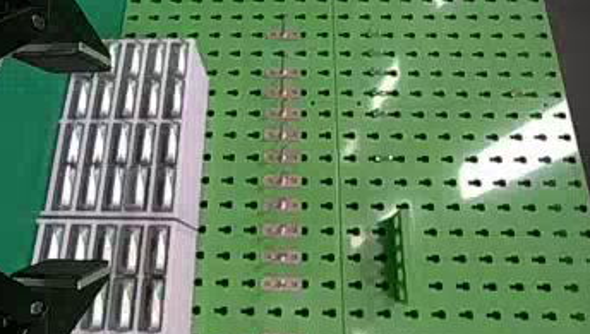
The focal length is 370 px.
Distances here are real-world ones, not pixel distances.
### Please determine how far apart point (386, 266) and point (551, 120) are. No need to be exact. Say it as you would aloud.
nineteen inches

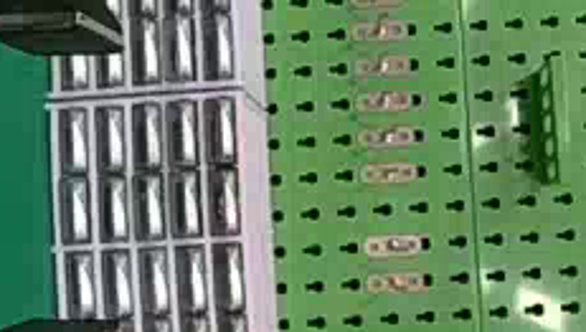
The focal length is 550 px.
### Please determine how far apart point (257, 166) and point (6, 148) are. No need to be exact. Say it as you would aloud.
eleven inches

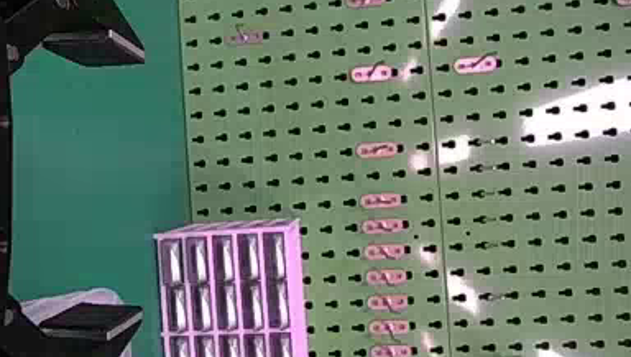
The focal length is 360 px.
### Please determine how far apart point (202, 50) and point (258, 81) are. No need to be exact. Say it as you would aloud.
five inches

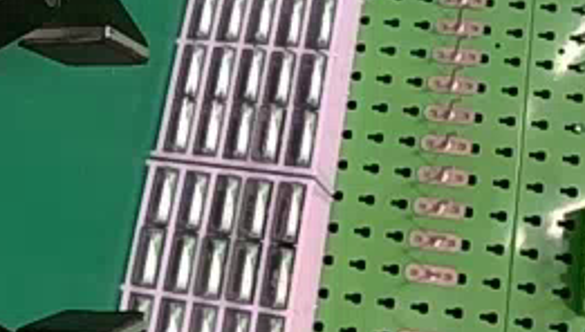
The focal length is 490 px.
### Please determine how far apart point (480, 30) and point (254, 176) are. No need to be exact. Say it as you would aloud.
seventeen inches

